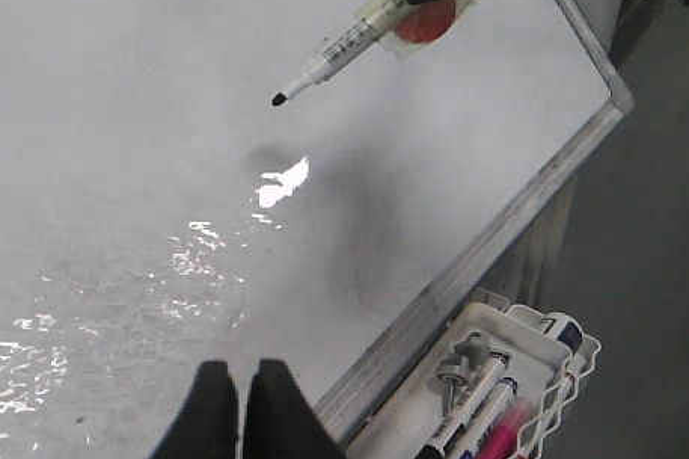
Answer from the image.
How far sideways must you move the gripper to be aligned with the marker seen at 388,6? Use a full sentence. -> Compared with the fingertips, the marker seen at 388,6 sits off to the side by 2.6 inches right.
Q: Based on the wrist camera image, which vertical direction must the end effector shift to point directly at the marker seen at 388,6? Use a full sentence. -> In my own camera frame, to point at the marker seen at 388,6 I have to go up.
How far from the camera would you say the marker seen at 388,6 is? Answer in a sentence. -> The camera's distance to the marker seen at 388,6 comes out to 12.2 inches.
